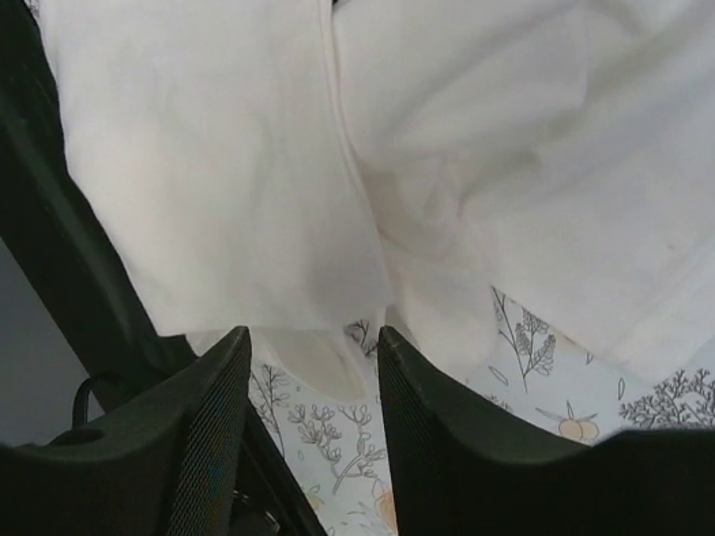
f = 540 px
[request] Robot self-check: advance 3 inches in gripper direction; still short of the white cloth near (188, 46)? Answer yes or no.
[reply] Yes.
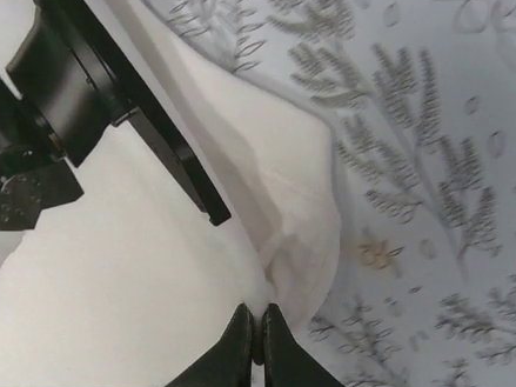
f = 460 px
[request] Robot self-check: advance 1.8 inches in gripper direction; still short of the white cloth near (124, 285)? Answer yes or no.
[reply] No.
